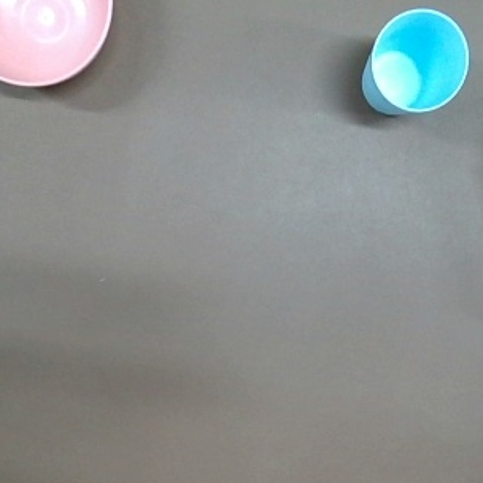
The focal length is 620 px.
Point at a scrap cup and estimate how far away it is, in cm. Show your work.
Position in the image: (418, 61)
Endpoints: (415, 10), (415, 112)
Size in pixels = 112 - 10 = 102 px
Real size ~ 8.2 cm
Depth = focal length * real size / size in pixels = 620 * 8.2 / 102 = 49.8 cm
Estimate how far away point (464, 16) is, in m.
0.544
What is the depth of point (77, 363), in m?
0.589
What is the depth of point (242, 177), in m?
0.563
